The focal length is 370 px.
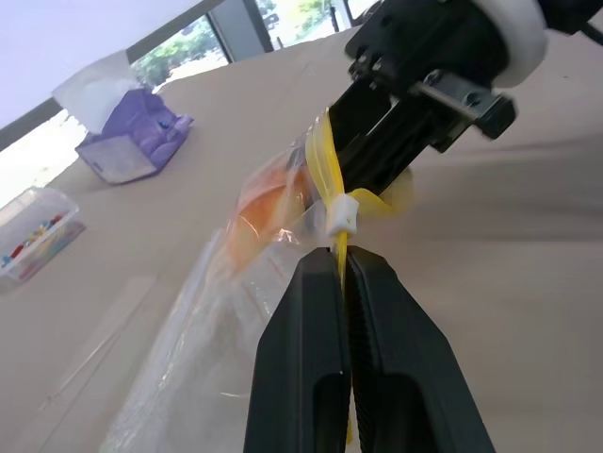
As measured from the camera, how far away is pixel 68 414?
0.719ft

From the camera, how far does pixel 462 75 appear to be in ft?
0.474

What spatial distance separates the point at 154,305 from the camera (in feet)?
0.865

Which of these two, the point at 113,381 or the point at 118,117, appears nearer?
the point at 113,381

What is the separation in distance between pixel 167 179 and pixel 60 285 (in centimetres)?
14.9

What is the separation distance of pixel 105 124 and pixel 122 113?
22mm

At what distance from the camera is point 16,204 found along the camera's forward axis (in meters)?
0.419

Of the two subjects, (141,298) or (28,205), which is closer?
(141,298)

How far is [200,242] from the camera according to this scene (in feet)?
0.982

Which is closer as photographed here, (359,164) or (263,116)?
(359,164)

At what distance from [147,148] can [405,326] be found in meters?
0.408

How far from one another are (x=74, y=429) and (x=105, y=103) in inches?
13.54

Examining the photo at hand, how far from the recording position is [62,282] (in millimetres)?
339

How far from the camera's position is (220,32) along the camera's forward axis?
118.0cm

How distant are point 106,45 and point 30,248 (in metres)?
0.585

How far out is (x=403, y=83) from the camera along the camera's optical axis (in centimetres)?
14.9

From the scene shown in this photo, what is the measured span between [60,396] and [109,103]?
32.2 centimetres

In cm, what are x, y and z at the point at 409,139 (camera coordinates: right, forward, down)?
(4.7, 16.2, -3.9)

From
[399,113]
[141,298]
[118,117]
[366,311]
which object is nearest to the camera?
[366,311]

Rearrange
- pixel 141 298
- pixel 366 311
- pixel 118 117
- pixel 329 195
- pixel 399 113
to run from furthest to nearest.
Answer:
pixel 118 117, pixel 141 298, pixel 399 113, pixel 329 195, pixel 366 311

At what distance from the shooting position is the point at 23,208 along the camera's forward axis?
417 millimetres

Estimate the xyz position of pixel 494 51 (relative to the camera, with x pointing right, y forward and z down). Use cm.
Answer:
(7.4, 14.2, -6.8)

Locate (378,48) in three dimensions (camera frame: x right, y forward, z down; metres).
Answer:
(0.032, 0.155, -0.076)
